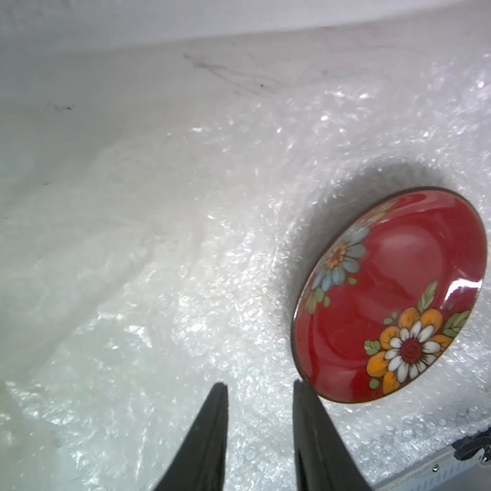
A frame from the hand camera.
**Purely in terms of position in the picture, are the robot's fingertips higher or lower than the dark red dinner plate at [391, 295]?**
lower

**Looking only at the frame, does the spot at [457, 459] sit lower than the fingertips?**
yes

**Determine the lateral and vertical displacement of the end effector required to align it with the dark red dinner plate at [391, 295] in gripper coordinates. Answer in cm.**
right by 9.3, down by 3.8

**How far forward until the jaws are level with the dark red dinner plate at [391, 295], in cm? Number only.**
10.2

